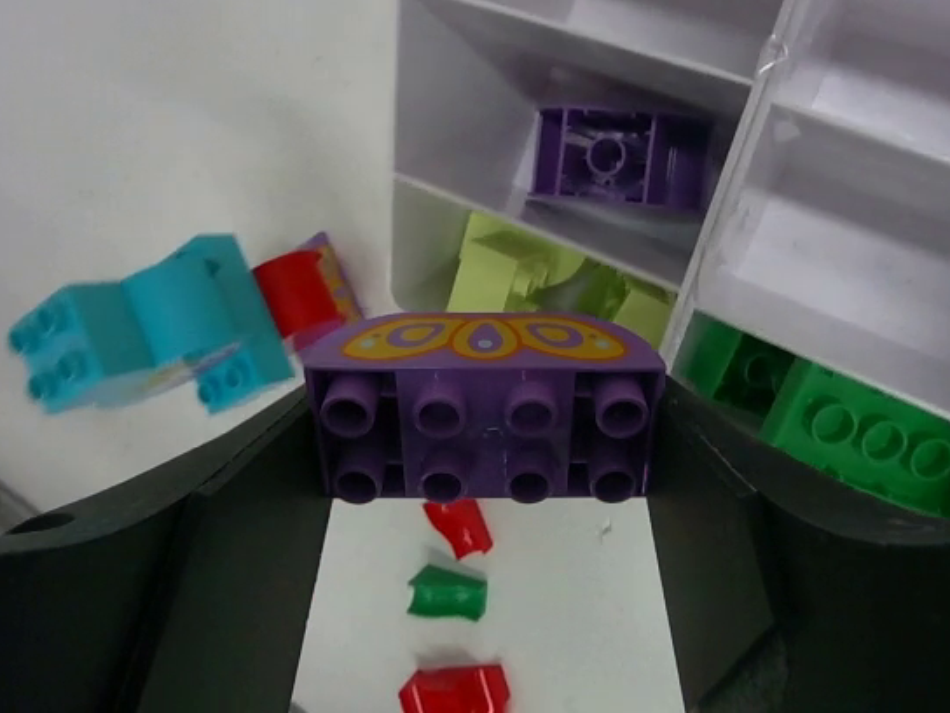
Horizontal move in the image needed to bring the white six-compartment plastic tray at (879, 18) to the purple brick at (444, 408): left.
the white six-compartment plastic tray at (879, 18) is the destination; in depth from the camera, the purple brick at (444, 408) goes farther
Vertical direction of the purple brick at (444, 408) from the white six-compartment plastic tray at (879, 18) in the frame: down
